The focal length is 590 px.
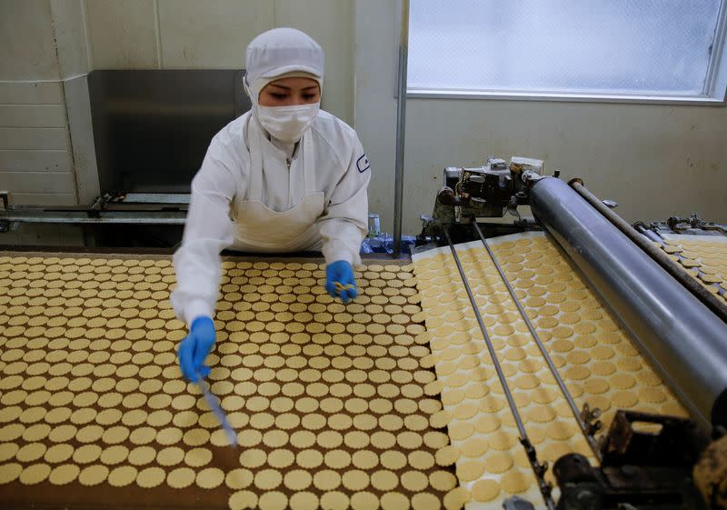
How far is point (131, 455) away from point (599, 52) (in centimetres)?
392

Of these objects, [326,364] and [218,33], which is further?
[218,33]

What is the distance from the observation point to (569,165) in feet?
13.5

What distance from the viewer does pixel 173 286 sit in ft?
6.68

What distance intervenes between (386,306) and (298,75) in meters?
0.80

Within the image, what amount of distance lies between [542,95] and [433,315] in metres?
2.62

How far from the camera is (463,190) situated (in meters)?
2.29

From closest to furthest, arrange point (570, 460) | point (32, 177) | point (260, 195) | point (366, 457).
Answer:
point (570, 460) → point (366, 457) → point (260, 195) → point (32, 177)

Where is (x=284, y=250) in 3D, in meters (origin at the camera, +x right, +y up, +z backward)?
(-0.32, 0.02, -2.35)

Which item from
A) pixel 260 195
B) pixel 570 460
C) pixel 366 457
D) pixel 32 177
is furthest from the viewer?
pixel 32 177

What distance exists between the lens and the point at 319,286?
6.80 ft

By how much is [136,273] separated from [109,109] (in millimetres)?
2310

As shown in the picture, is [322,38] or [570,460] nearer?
[570,460]

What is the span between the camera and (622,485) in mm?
1013

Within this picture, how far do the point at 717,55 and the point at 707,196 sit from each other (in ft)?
3.18

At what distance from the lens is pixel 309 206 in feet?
6.91

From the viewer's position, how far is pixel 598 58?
4043mm

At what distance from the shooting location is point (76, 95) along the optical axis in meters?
3.69

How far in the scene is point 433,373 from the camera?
1650mm

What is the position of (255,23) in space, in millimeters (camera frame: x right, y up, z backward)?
(-704, 1516, -3828)

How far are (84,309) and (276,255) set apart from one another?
726 mm

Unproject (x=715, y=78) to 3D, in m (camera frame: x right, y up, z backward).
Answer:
(2.42, 1.21, -4.03)

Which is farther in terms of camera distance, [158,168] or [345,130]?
[158,168]
